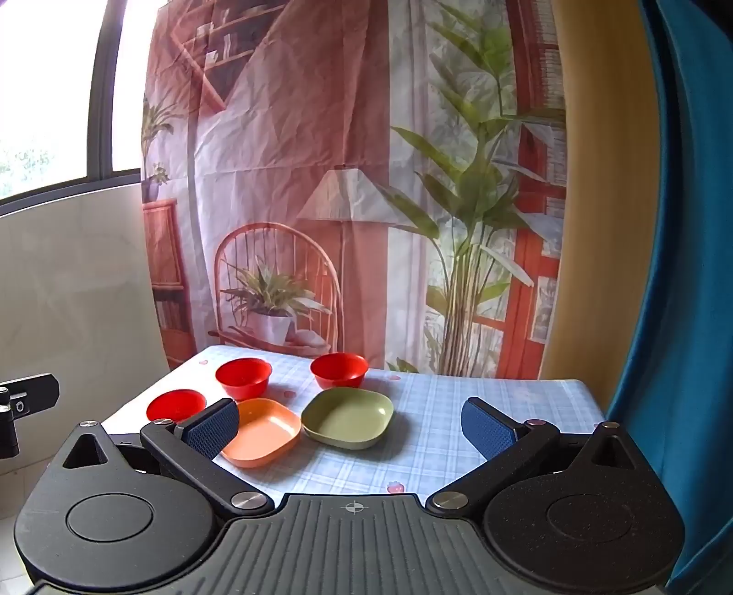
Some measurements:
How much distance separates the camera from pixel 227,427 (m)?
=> ~0.11 metres.
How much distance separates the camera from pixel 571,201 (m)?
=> ~0.60 metres.
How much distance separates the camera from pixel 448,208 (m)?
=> ~0.70 metres.
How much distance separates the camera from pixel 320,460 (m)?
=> ~0.51 metres.
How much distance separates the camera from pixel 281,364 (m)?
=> ~0.81 metres.
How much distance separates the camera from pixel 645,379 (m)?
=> ~0.62 metres.
